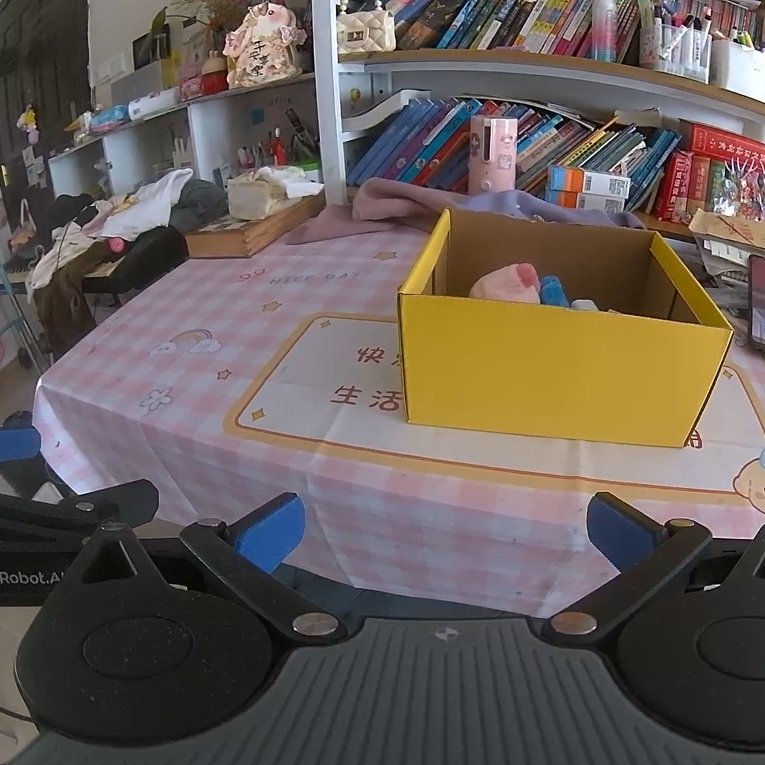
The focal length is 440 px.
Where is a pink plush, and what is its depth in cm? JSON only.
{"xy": [506, 283], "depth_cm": 39.8}
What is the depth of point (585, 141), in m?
0.680
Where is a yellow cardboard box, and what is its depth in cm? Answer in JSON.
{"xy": [562, 377], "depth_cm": 30.9}
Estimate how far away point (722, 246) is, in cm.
52.4
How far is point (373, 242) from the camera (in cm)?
68.8
